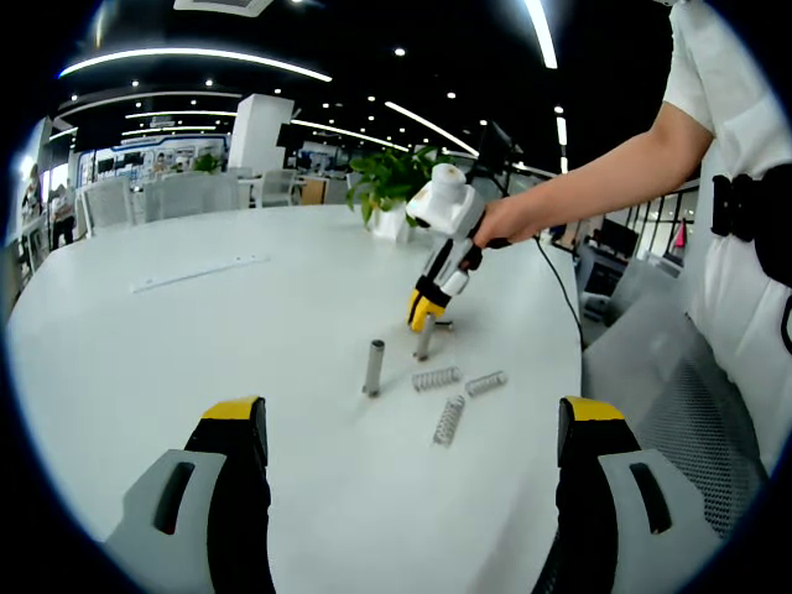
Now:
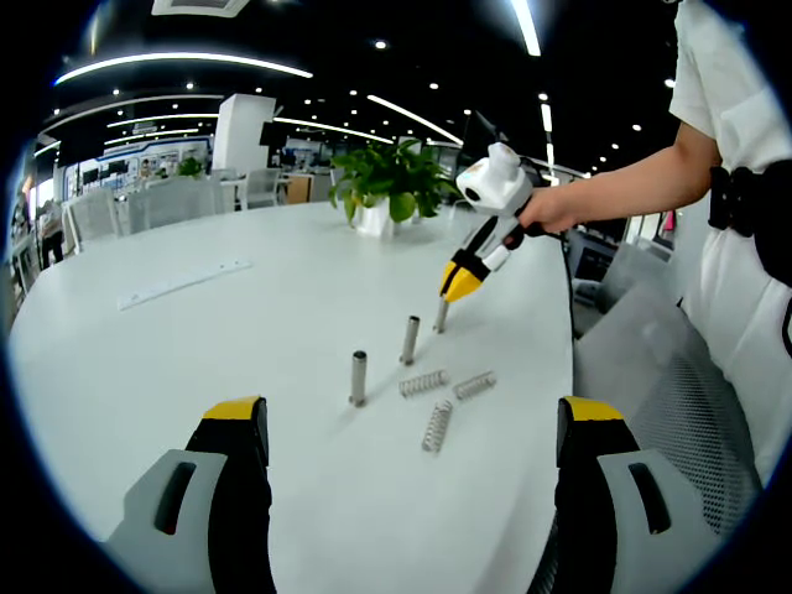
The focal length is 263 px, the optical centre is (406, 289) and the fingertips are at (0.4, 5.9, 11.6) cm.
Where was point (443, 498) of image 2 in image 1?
[452, 491]
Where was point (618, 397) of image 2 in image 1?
[625, 401]
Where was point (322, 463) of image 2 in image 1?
[332, 452]
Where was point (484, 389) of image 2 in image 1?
[495, 387]
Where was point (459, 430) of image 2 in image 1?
[470, 425]
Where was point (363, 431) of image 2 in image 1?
[374, 423]
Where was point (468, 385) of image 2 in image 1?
[480, 382]
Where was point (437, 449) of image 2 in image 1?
[448, 442]
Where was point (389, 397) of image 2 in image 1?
[402, 390]
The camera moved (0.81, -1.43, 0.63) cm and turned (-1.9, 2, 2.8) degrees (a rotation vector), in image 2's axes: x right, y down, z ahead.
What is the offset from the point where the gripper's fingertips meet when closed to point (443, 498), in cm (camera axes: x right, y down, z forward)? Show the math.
Match in image 1: (452, 491)
Lens distortion: too large to triangulate
Estimated depth: about 14.8 cm
Right of the camera: about 2.8 cm
Down from the camera: about 15.5 cm
From the fingertips = (right, down, depth) - fingertips = (2.8, 15.5, 14.8) - (0.4, 5.9, 11.6) = (2.4, 9.6, 3.2) cm
Between the fingers? no
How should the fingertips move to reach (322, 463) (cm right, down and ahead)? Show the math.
Match in image 1: (332, 452)
Lens distortion: too large to triangulate
Estimated depth: about 16.1 cm
Right of the camera: about -6.4 cm
Down from the camera: about 13.3 cm
From the fingertips = (right, down, depth) - fingertips = (-6.4, 13.3, 16.1) - (0.4, 5.9, 11.6) = (-6.8, 7.4, 4.5) cm
Between the fingers? no
